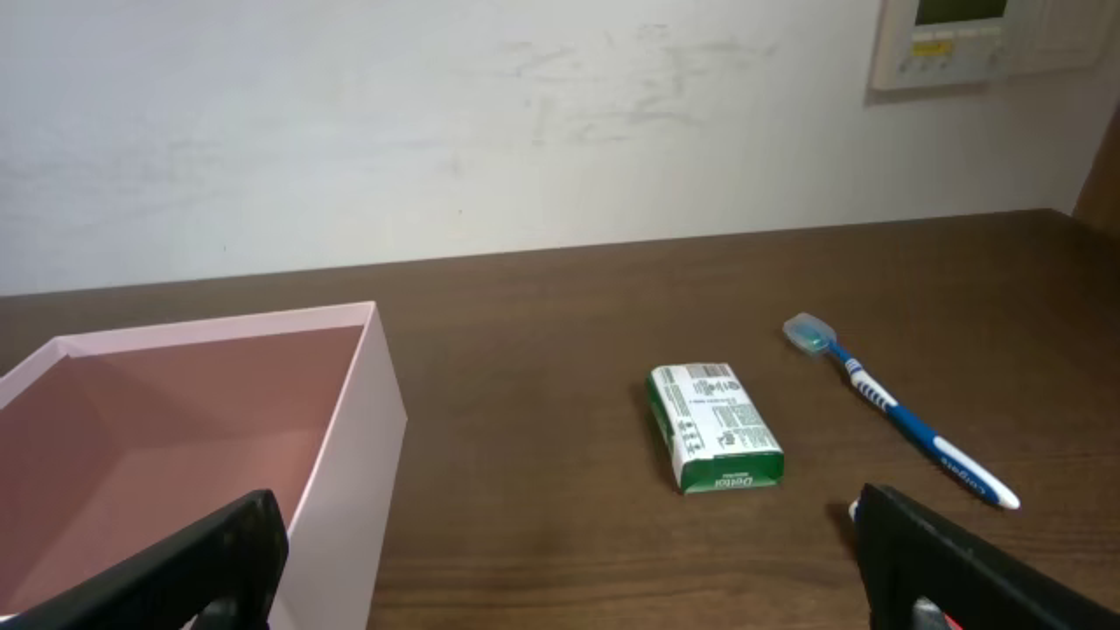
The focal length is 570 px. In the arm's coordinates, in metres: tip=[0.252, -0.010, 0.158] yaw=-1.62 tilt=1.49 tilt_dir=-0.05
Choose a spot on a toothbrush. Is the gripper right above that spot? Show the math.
Toothbrush: pixel (811, 333)
Spot straight below the gripper: below the picture
Offset right in the picture ≈ 0.178 m
Offset up in the picture ≈ 0.295 m
Picture right, in the arm's axes = (cos(yaw), sin(yaw)) = (cos(-1.62), sin(-1.62)) = (-0.049, -0.999)
Picture up, in the arm's axes = (-sin(yaw), cos(yaw)) = (0.999, -0.049)
Move = offset right * picture right + offset up * picture up = 0.178 * (-0.049, -0.999) + 0.295 * (0.999, -0.049) = (0.286, -0.192) m
New position = tip + move = (0.252, -0.010) + (0.286, -0.192) = (0.538, -0.202) m
Distance to move = sqrt(0.286^2 + (-0.192)^2) = 0.344 m
Lined up (within 0.02 m)? 0.344 >= 0.02, so no
